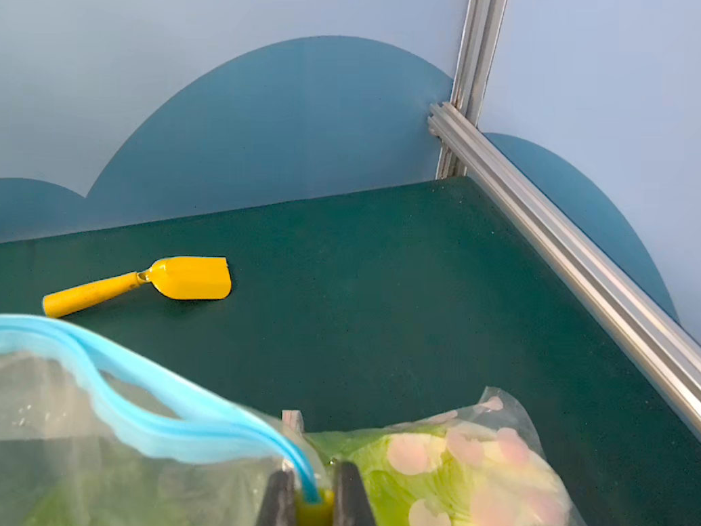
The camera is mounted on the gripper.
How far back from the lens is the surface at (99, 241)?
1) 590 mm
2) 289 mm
1) 590 mm
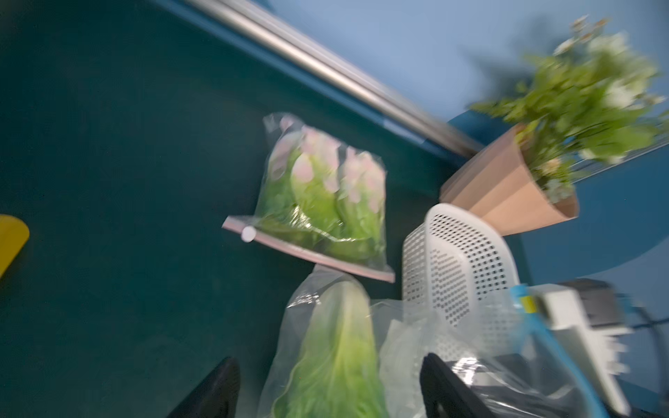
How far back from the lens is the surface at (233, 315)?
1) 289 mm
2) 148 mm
1) 289 mm
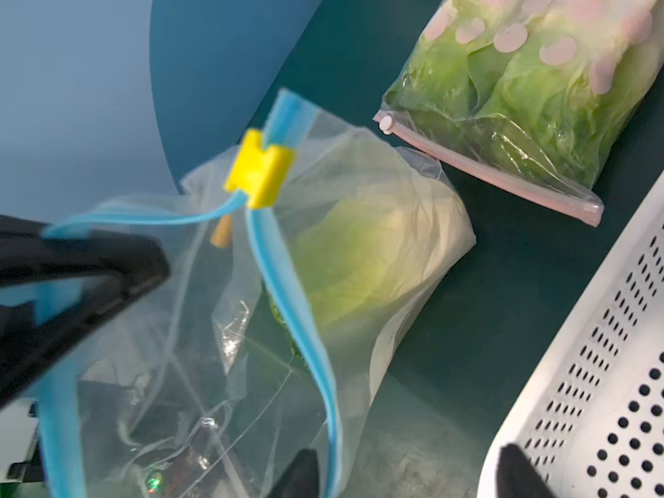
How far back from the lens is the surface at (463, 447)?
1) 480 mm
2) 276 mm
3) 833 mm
2) 276 mm
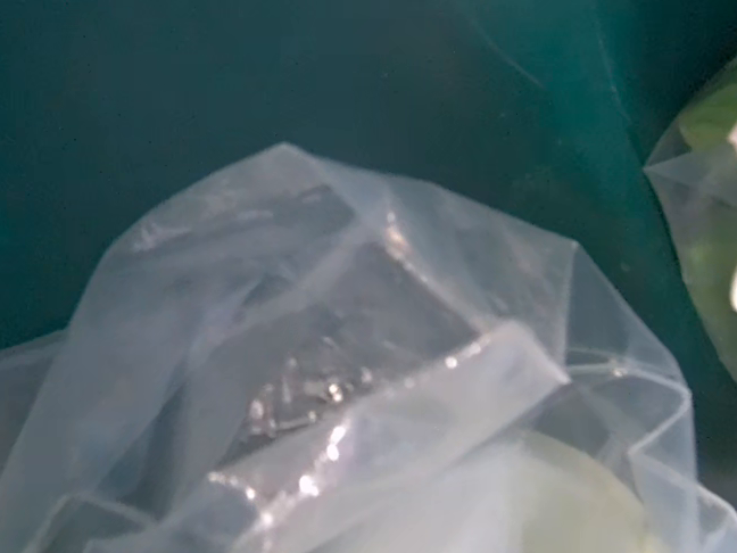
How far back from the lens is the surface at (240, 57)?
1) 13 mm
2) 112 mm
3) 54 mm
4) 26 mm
2) 112 mm
